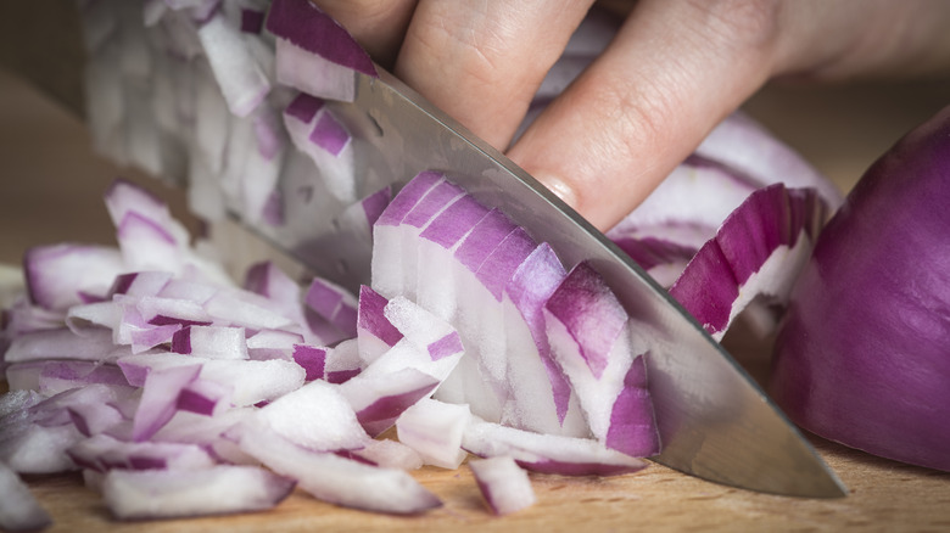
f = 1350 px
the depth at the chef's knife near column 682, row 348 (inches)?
8.5in
